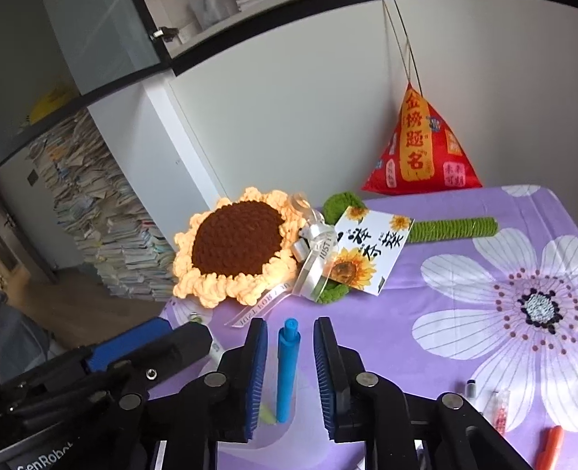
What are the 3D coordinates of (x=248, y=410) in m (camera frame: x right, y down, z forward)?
(-0.011, 0.049, 0.067)

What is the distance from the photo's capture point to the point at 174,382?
0.27 m

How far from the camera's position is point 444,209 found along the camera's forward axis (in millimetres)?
340

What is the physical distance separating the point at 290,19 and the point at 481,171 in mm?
512

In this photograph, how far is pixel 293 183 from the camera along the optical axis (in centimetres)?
67.3

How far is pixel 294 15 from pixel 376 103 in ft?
0.80

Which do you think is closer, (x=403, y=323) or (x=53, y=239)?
(x=403, y=323)

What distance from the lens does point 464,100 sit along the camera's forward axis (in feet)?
1.43

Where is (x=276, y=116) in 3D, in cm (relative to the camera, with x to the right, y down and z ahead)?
(-2.6, -25.6, 57.2)

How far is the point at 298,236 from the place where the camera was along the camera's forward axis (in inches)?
13.15

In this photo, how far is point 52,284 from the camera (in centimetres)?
225.3

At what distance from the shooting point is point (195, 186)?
0.67 meters

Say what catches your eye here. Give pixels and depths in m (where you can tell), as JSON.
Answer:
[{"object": "blue pen", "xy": [287, 371], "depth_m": 0.119}, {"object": "cup", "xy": [293, 442], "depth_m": 0.135}, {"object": "orange marker", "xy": [549, 447]}]

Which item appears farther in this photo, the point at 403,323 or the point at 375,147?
the point at 375,147

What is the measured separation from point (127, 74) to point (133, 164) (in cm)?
28.5

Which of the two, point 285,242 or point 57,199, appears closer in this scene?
point 285,242

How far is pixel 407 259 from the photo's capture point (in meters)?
0.30

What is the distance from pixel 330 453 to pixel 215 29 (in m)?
0.72
